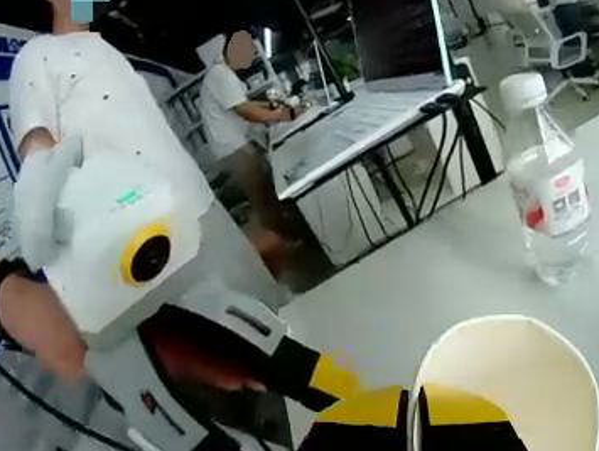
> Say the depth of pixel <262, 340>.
17.4 cm
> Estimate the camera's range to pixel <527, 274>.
26.7 cm
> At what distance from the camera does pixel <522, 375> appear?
9.7 cm
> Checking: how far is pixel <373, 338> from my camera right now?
32.2 cm
